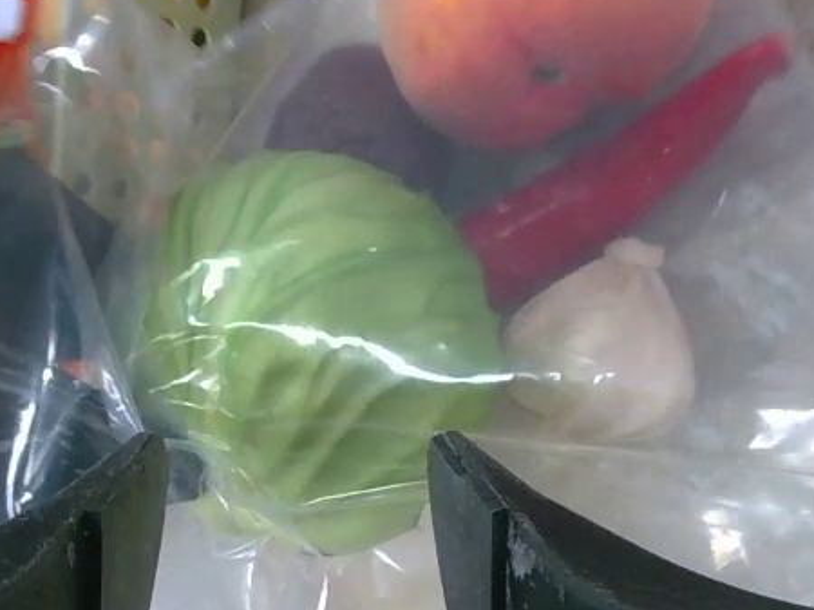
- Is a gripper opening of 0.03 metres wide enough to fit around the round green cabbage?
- No
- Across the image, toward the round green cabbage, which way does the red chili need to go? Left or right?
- Left
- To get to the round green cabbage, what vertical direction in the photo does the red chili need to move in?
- Down
